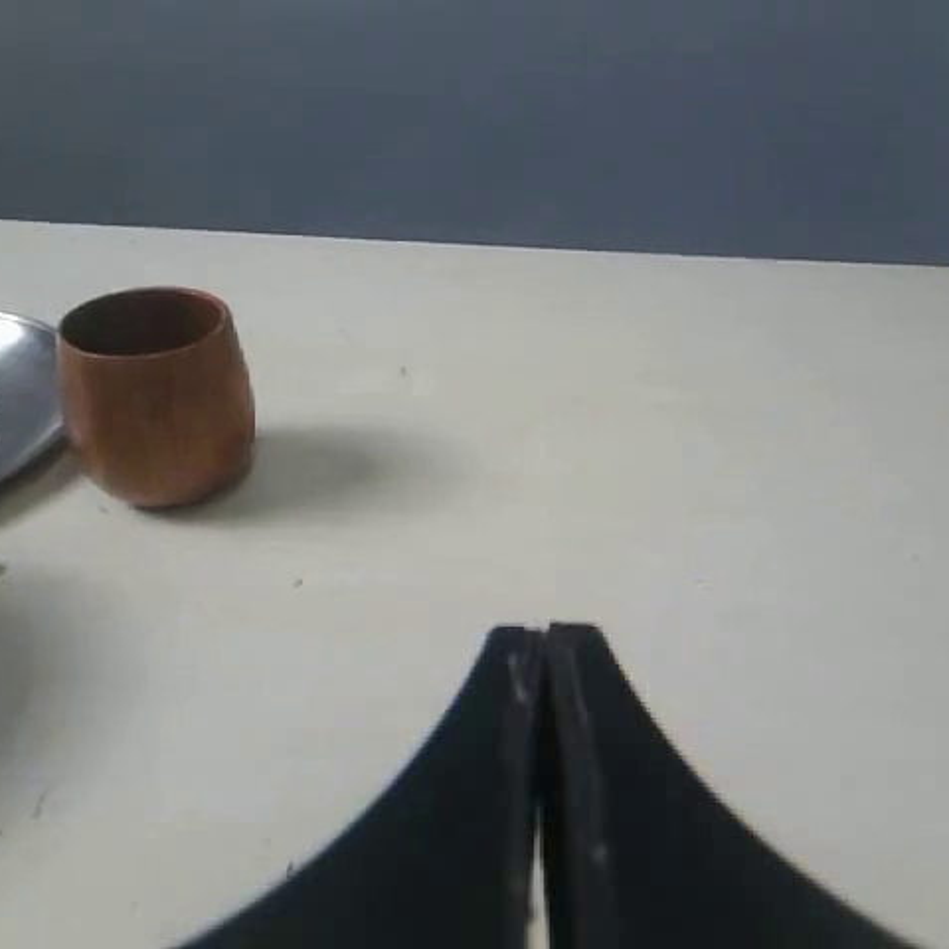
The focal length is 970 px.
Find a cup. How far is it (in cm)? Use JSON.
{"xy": [153, 396], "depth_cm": 37.9}
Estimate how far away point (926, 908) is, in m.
0.287
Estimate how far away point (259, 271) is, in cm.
62.7
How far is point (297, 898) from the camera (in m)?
0.064
